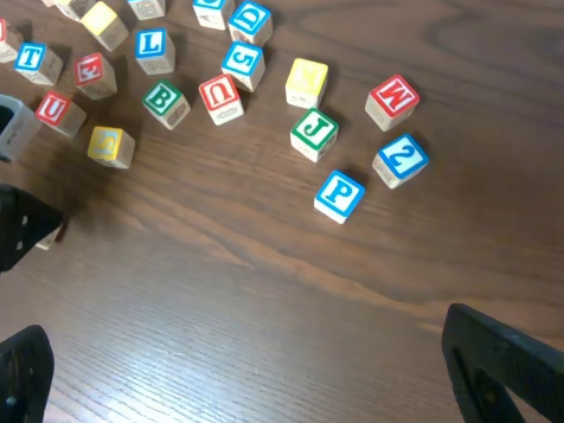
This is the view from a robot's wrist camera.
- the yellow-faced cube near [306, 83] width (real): 1.3 in.
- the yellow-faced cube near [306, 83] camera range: 13.1 in.
